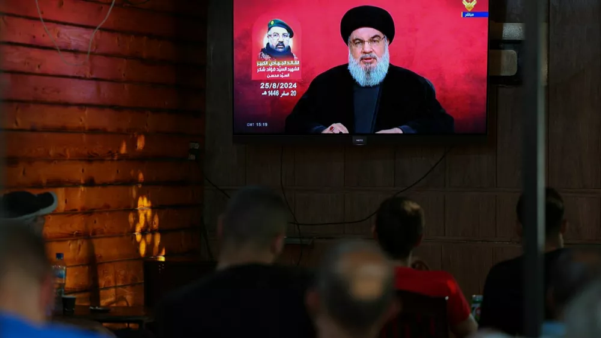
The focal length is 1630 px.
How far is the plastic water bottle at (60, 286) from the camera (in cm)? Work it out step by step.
Opposite edges: (59, 252), (59, 313)
True size: about 29.2 cm
Apparent size = 313 - 252 = 61 px
Depth = focal length * true size / apparent size = 1630 * 29.2 / 61 = 780.3 cm
